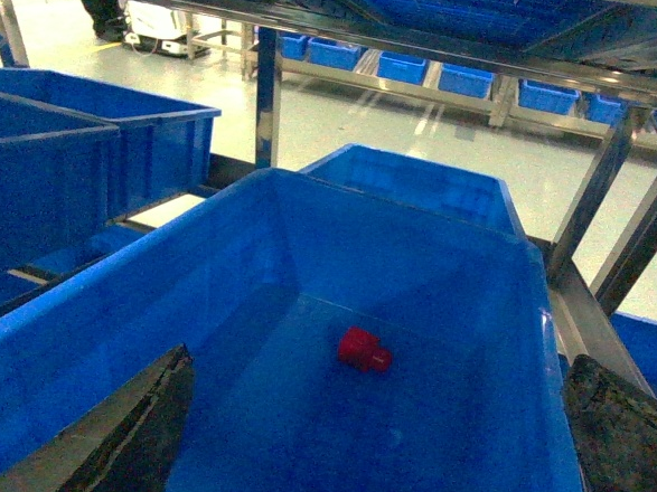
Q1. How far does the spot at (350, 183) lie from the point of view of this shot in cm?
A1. 96.2 cm

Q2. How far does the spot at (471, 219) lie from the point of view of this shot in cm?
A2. 94.6 cm

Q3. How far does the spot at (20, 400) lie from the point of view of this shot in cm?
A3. 26.7 cm

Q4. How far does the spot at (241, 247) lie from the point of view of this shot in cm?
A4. 52.0 cm

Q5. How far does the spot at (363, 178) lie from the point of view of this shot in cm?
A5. 96.3 cm

